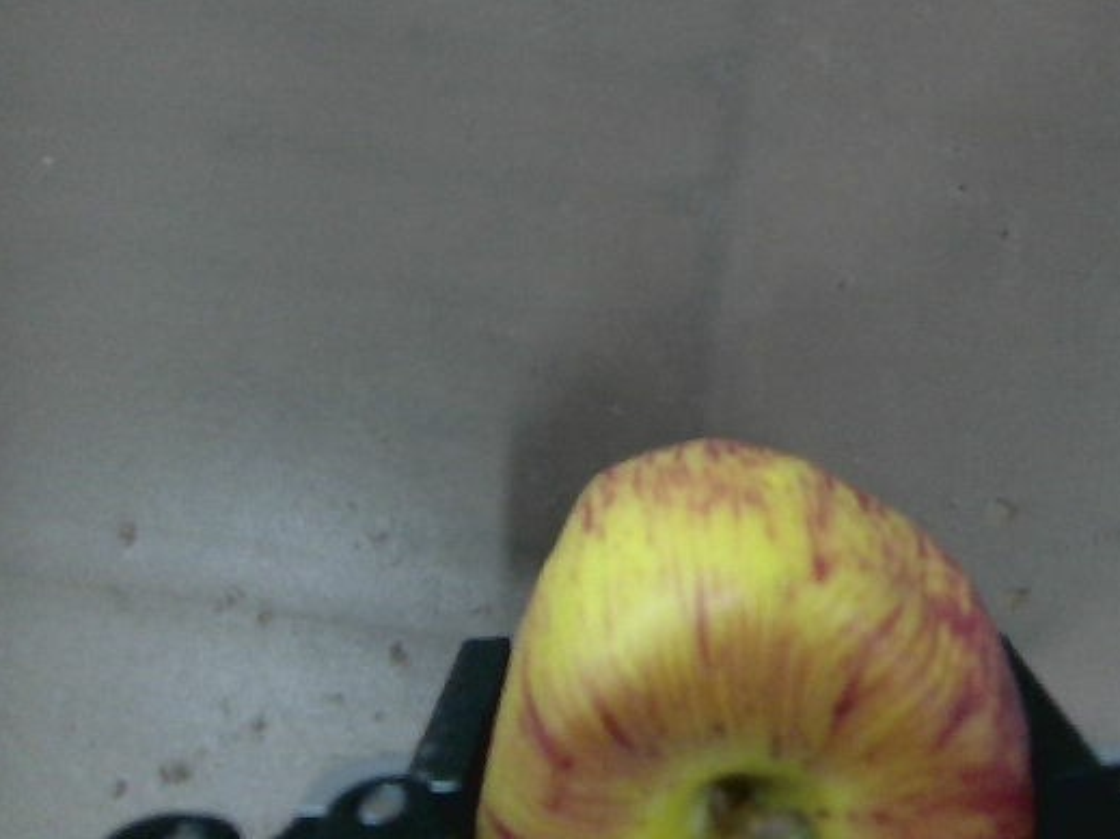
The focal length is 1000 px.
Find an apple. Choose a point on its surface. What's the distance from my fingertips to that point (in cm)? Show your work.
Where the fingertips would meet: pixel (732, 689), depth: about 16.0 cm
Apple: pixel (754, 656), depth: about 10.5 cm
Ahead = object depth - fingertip depth = 10.5 - 16.0 = -5.5 cm
Right of the fingertips: about -0.1 cm
Down from the fingertips: about -2.4 cm
Straight-line distance = sqrt(ahead^2 + right^2 + down^2) = sqrt((-5.5)^2 + (-0.1)^2 + (-2.4)^2) = 6.0 cm
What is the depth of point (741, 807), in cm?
10.9
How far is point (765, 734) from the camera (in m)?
0.106
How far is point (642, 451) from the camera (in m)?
0.154
